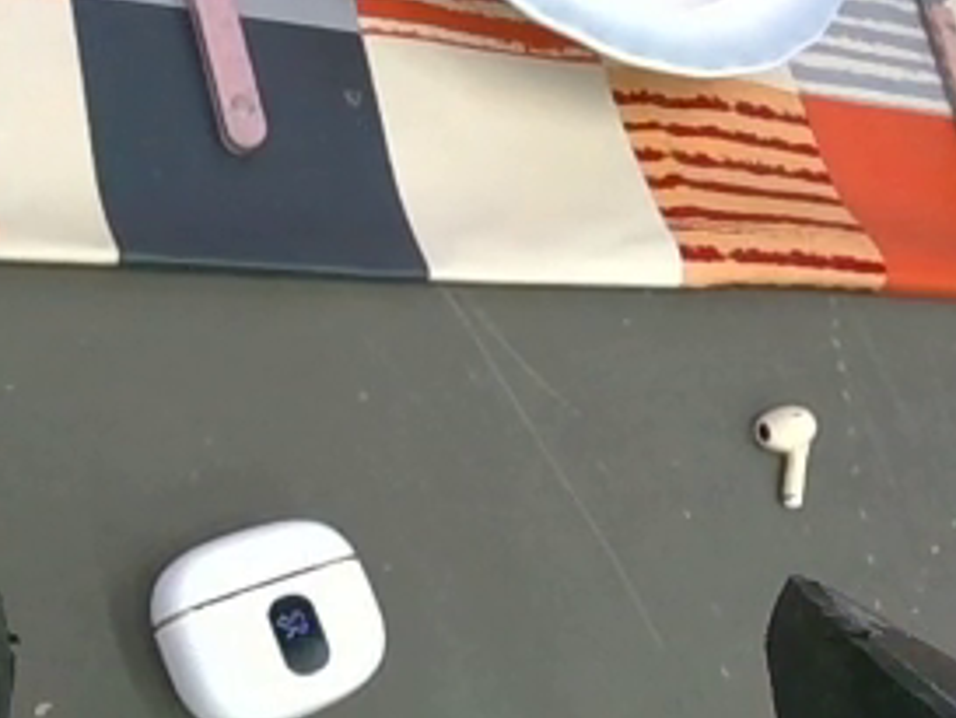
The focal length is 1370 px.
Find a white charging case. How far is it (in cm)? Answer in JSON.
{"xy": [267, 618], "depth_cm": 31.1}
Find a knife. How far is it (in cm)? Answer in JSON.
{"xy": [943, 40], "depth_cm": 55.9}
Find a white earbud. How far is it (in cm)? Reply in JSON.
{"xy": [782, 429], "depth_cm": 42.7}
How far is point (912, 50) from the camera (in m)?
0.553
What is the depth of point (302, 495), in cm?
35.5
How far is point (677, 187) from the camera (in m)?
0.452
